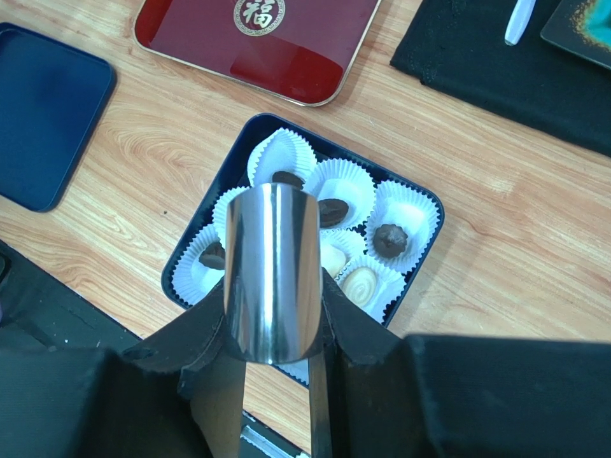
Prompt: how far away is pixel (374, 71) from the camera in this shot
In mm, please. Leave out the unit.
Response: 404

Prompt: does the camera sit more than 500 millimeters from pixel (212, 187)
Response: Nope.

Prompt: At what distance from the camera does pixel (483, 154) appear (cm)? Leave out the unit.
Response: 38.2

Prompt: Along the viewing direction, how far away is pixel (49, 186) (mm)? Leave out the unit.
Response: 435

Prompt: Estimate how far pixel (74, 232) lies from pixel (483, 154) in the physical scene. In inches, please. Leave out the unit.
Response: 16.5

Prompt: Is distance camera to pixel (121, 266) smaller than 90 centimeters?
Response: Yep.

